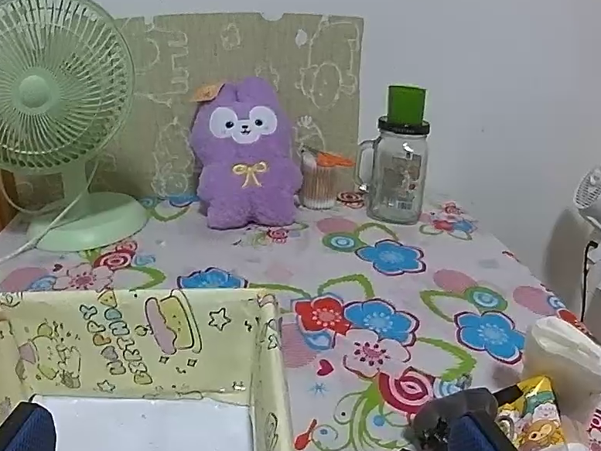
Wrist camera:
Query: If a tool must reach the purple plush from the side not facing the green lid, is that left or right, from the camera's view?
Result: left
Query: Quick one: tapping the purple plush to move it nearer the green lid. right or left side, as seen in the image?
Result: left
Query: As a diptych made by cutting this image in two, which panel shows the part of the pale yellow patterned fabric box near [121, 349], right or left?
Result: left
